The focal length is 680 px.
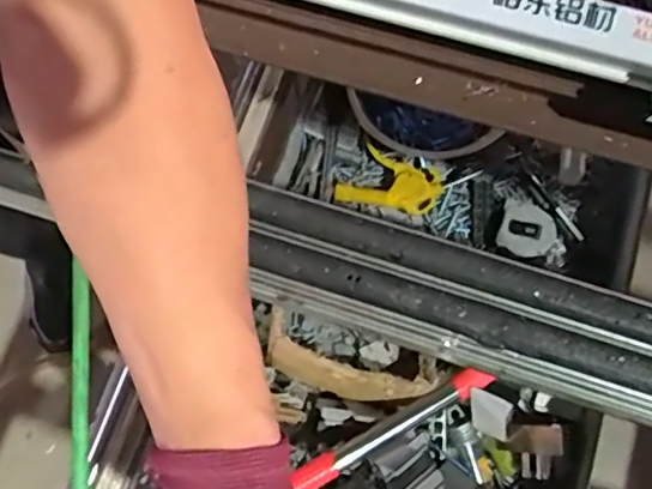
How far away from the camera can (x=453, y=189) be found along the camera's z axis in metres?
0.829

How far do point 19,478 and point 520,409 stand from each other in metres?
0.924

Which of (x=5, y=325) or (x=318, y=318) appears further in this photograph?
(x=5, y=325)

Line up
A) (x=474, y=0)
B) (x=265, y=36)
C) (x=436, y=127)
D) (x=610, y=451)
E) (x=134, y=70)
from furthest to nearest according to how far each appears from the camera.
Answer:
(x=610, y=451) > (x=436, y=127) > (x=265, y=36) > (x=474, y=0) > (x=134, y=70)

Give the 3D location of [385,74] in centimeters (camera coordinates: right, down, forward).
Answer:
(3.5, -10.1, 40.6)

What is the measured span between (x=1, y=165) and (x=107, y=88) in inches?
9.00

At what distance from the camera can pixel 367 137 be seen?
0.814m

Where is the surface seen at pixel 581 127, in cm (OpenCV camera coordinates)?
(14.7, -6.7, 38.9)

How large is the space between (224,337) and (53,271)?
0.998 metres

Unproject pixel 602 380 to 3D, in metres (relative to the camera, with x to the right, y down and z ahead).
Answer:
(0.175, 0.086, 0.429)

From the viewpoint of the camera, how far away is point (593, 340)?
1.413ft

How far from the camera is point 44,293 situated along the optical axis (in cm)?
122.7

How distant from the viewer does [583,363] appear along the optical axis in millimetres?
427

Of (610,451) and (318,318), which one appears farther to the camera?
(610,451)

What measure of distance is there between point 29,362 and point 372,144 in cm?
82.3

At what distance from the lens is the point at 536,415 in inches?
29.24

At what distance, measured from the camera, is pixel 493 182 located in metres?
0.827

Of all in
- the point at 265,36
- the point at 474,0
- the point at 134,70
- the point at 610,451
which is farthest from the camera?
the point at 610,451

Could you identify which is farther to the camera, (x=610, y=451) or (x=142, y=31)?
(x=610, y=451)

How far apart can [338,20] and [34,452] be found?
3.677ft

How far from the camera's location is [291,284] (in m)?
0.456

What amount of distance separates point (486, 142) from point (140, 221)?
0.536 m

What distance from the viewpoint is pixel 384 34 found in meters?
0.383
